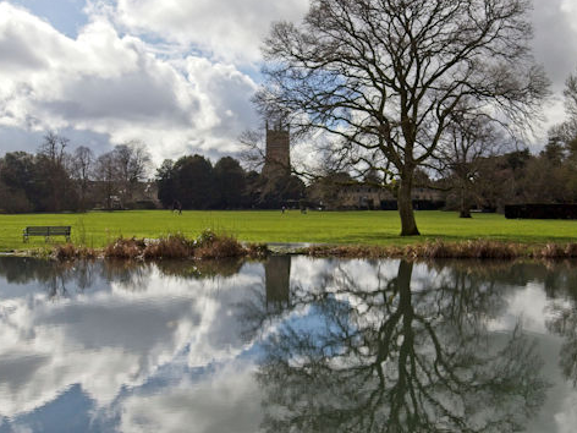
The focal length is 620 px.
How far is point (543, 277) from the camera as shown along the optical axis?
52.2 feet

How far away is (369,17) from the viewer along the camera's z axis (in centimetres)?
2790

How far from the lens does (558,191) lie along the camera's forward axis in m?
67.0

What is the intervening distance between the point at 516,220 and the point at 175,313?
41928mm

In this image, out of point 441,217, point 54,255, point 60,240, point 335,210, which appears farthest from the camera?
point 335,210

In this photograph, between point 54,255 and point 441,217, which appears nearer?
point 54,255

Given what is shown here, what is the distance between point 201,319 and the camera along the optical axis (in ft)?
31.6

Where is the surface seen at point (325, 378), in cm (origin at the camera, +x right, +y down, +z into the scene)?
(34, 169, 702)

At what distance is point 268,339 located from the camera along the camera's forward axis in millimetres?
8634

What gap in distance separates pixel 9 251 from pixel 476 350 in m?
15.5

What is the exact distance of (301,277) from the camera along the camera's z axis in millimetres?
15189

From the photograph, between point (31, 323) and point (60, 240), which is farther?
point (60, 240)

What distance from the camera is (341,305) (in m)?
11.6

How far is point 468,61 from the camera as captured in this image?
2907cm

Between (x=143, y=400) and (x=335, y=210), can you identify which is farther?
(x=335, y=210)

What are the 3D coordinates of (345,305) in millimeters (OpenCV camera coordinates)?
(928, 1523, 11634)

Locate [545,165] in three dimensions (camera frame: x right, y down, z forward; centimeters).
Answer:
(2540, -549, 6841)

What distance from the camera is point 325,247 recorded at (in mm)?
21291

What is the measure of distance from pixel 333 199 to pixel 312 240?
19.0 feet

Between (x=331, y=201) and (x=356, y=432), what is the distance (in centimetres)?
2507

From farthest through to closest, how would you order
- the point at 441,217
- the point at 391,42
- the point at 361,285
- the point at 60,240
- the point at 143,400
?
the point at 441,217, the point at 391,42, the point at 60,240, the point at 361,285, the point at 143,400

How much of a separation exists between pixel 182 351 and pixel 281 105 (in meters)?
21.6

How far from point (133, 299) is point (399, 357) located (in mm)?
5169
